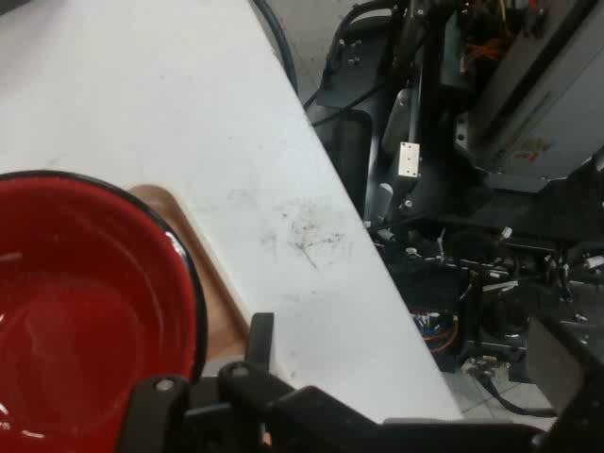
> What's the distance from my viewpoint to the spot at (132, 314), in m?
0.302 metres.
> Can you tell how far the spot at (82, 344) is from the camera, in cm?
29.9 centimetres.
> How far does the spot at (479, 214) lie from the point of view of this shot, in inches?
25.9 inches.
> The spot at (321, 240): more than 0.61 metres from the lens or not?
No.
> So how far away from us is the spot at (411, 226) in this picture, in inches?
27.0 inches.
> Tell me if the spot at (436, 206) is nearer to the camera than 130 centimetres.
Yes.
